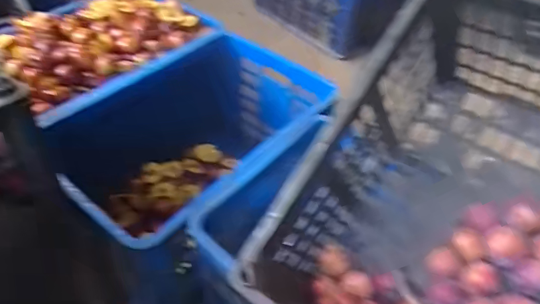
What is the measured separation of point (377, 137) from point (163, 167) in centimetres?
53.3

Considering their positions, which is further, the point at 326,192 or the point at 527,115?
the point at 527,115

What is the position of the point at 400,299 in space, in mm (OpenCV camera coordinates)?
(191, 217, 655)

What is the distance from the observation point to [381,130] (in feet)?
2.230

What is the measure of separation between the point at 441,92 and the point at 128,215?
0.661m

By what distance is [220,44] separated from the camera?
92.6 centimetres

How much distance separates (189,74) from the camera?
38.34 inches

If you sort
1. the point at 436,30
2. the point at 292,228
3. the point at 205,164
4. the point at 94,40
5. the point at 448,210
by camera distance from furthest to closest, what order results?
1. the point at 205,164
2. the point at 94,40
3. the point at 448,210
4. the point at 436,30
5. the point at 292,228

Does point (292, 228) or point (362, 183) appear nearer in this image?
point (292, 228)

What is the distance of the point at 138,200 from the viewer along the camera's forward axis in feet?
3.157

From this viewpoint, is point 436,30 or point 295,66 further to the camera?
point 295,66

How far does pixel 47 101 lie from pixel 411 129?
0.651 meters

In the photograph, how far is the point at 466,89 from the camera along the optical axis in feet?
2.435

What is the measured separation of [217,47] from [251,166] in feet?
1.016

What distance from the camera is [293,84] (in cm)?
98.9

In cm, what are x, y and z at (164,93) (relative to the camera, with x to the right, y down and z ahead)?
(-23.8, -13.3, 101.1)

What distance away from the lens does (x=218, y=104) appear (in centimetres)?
105.1

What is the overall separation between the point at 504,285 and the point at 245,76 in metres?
0.656

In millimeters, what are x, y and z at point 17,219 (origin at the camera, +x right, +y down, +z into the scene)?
(-313, 84, 555)

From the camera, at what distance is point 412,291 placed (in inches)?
26.25

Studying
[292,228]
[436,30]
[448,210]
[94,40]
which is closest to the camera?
[292,228]

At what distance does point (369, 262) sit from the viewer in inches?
29.77

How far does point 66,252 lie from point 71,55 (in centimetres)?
41.7
